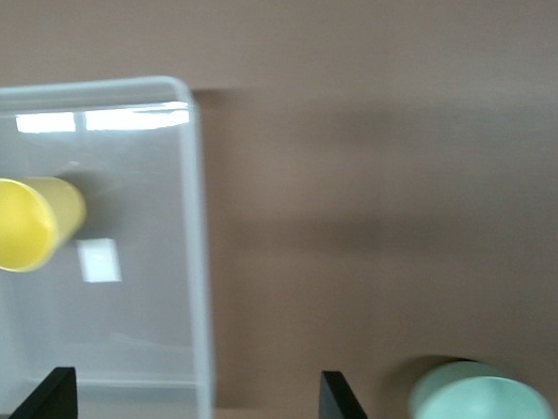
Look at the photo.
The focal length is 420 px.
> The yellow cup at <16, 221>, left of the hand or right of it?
left
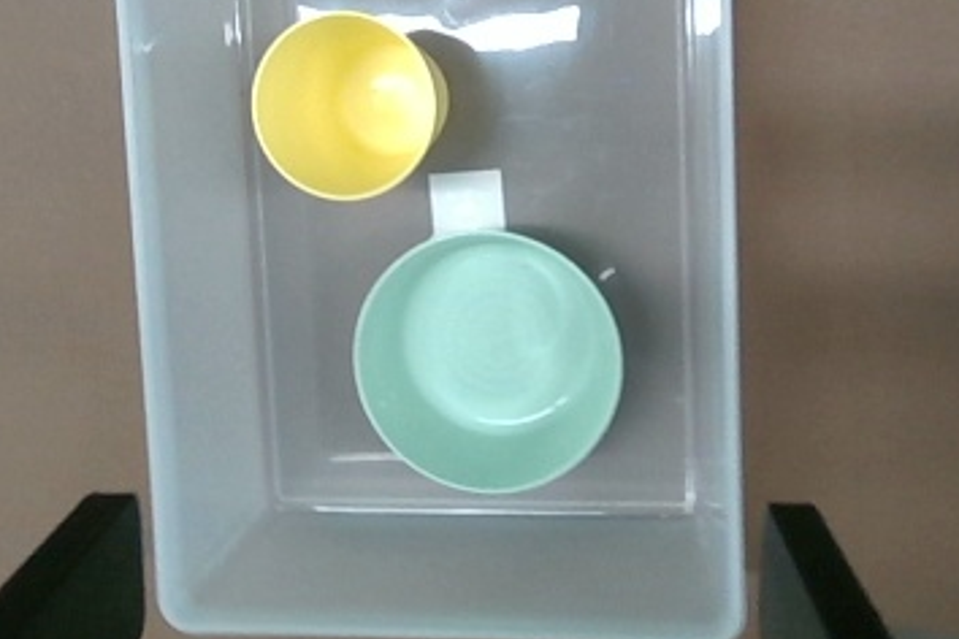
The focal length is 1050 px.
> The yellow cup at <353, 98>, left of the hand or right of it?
left
